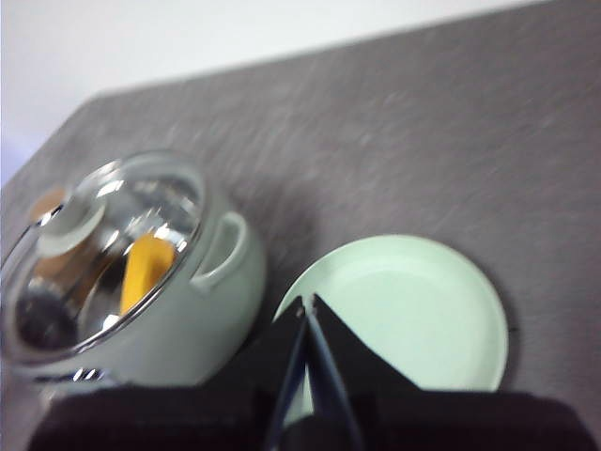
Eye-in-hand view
how far is the plate located at 404,319 away from the gripper tips
0.266 m
How far must the jaws travel forward to reach the level of the steamer located at 178,319?
0.176 m
What move in the plane normal to the approach direction makes the tool tip face the steamer located at 178,319 head-on?
0.104 m left, then 0.123 m down
